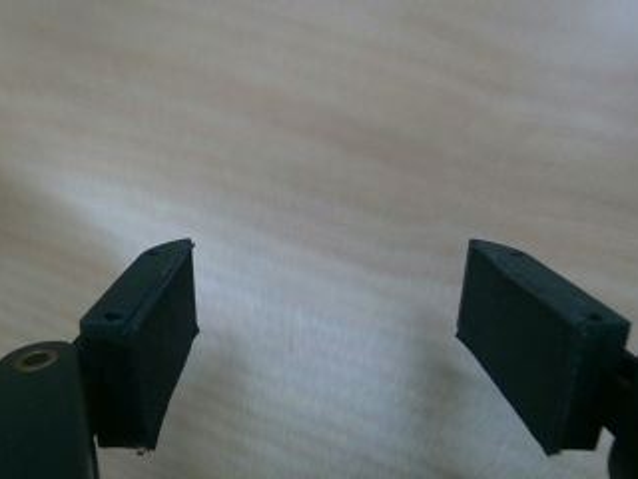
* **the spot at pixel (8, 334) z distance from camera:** 11.9 centimeters
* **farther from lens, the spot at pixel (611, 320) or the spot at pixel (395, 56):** the spot at pixel (395, 56)
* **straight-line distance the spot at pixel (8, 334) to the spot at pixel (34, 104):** 9.2 centimeters
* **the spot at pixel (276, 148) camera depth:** 15.0 centimeters
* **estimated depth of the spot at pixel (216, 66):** 16.9 centimeters
